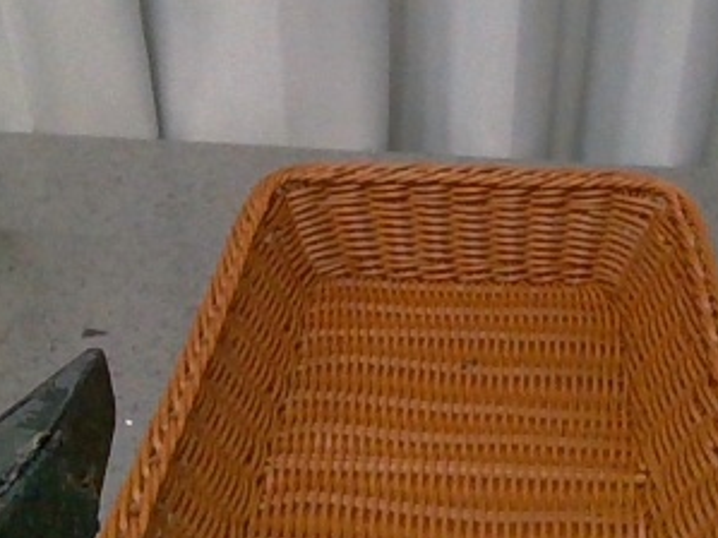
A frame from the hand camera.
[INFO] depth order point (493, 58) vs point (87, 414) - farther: Point (493, 58).
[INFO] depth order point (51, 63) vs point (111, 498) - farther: Point (51, 63).
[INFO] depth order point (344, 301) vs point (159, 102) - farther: Point (159, 102).
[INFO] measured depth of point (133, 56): 67.5 cm.
